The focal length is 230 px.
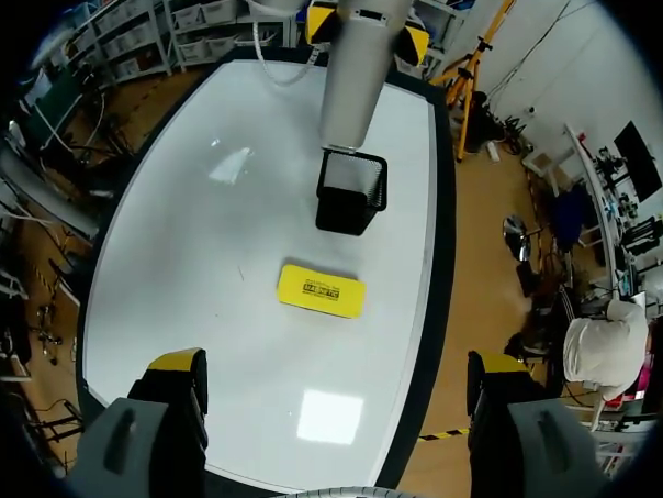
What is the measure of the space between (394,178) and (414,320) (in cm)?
23.8

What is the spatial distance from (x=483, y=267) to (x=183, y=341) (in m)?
1.544

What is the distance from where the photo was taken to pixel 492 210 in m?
1.395

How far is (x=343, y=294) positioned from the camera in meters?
0.288

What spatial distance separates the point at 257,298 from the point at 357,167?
0.722 ft

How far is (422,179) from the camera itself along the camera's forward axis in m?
0.390

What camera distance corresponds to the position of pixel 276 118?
0.394 metres

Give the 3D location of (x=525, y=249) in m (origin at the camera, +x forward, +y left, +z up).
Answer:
(1.296, -1.460, 0.009)

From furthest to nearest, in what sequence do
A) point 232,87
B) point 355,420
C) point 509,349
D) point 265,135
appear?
point 509,349 → point 232,87 → point 265,135 → point 355,420

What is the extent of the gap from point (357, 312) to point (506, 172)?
2137 millimetres

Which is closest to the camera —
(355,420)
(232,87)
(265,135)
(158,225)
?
(355,420)

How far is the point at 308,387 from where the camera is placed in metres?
0.273

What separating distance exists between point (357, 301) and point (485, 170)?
186.0 cm

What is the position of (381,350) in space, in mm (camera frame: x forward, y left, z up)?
(299, -70, -142)

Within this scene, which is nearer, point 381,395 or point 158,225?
point 381,395

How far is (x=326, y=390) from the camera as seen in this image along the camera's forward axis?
0.274 m

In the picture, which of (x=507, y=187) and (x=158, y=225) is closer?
(x=158, y=225)

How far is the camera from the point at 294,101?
1.357ft

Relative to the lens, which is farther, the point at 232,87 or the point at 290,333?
the point at 232,87

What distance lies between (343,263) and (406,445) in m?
0.322

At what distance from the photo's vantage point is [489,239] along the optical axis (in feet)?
4.325

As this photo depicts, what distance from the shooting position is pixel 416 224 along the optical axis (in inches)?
14.20

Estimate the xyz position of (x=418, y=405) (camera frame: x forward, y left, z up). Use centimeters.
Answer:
(28.2, -13.4, -24.2)
